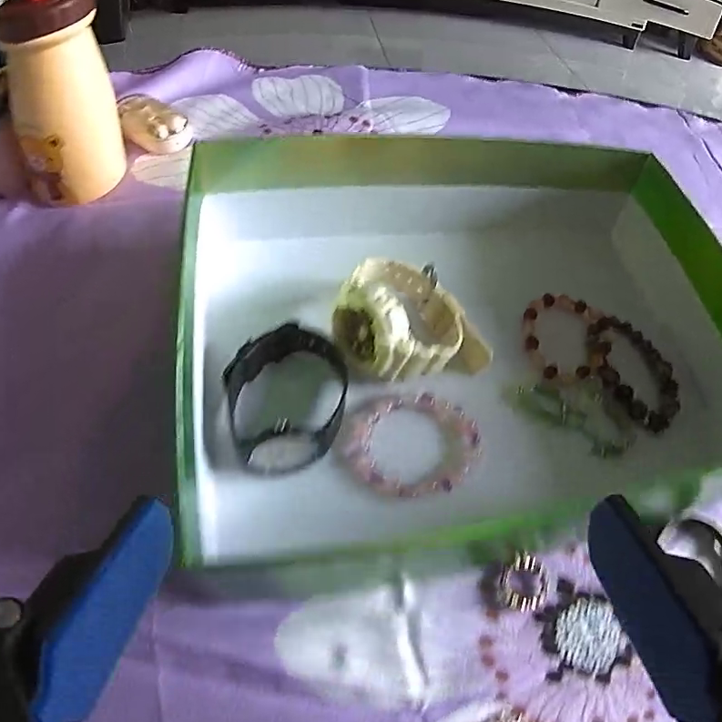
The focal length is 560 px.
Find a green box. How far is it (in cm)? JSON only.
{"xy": [415, 162], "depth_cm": 29.3}
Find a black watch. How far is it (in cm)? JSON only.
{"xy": [283, 397], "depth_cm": 26.0}
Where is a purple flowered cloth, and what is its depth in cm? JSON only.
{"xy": [15, 361], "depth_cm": 25.0}
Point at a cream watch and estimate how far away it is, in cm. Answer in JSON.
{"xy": [399, 320], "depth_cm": 24.7}
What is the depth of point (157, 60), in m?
1.30
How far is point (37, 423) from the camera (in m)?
0.23
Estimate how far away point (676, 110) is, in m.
0.53
